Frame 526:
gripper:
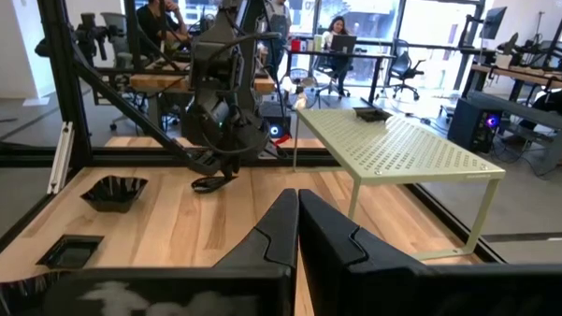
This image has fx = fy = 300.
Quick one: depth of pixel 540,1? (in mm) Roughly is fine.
Depth: 4270 mm.
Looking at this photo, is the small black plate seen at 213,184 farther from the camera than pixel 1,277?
Yes.
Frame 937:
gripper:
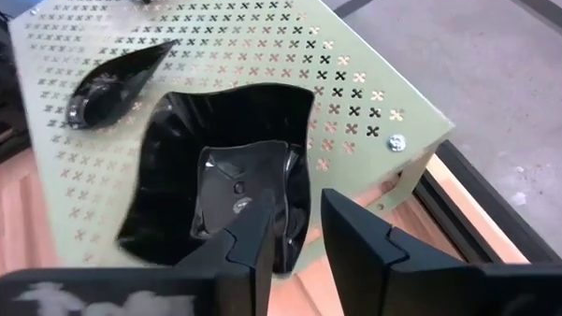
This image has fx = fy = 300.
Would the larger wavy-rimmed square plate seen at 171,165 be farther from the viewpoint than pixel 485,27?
No.
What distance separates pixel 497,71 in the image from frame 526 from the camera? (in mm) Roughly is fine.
About 3211 mm from the camera.
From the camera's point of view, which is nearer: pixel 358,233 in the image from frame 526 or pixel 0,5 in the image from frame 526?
Should be pixel 358,233 in the image from frame 526.
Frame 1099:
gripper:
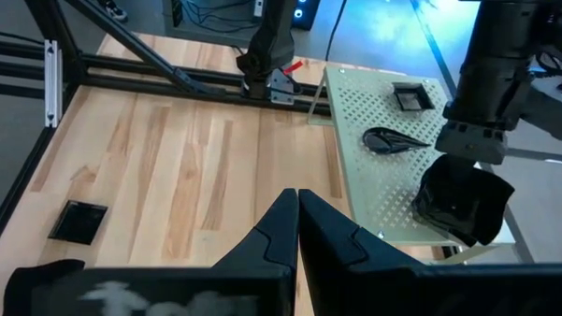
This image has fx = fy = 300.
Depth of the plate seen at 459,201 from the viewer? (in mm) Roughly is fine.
That's 378 mm.
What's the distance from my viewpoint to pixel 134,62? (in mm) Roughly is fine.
Roughly 635 mm from the viewpoint.
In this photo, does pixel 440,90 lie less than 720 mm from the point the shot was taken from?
Yes.
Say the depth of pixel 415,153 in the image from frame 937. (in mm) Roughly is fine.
It's about 157 mm away.
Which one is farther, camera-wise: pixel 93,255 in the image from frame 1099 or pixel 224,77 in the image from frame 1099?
Pixel 224,77 in the image from frame 1099 sits farther back.
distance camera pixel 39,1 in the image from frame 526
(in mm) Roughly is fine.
Its depth is about 528 mm.
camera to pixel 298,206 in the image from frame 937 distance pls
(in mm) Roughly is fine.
Depth: 151 mm.
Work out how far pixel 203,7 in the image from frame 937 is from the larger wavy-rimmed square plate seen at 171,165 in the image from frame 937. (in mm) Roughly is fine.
They're about 139 mm apart.
